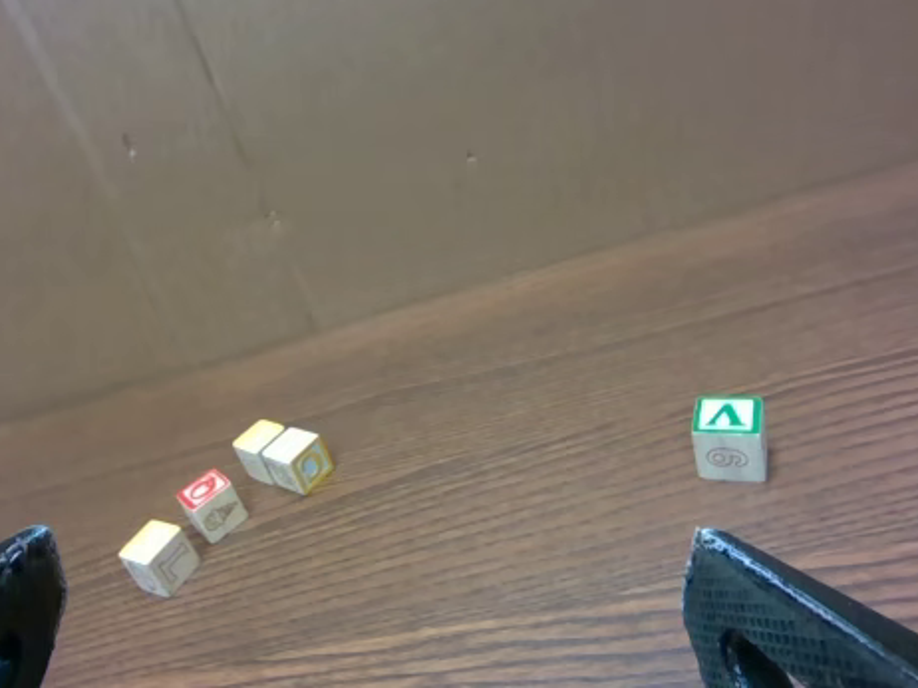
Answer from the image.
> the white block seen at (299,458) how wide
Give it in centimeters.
4.1 centimeters
